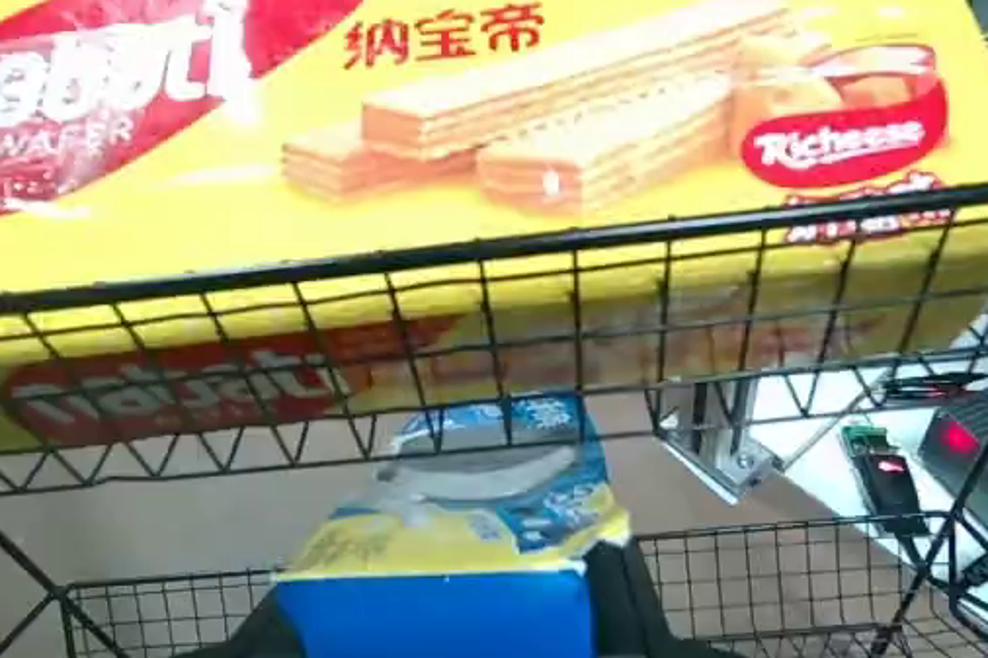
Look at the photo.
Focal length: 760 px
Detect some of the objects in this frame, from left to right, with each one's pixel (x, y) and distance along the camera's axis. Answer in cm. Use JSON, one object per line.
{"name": "silver metal bracket", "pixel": [709, 457], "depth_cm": 53.4}
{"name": "black electronic device", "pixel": [885, 481], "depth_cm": 51.8}

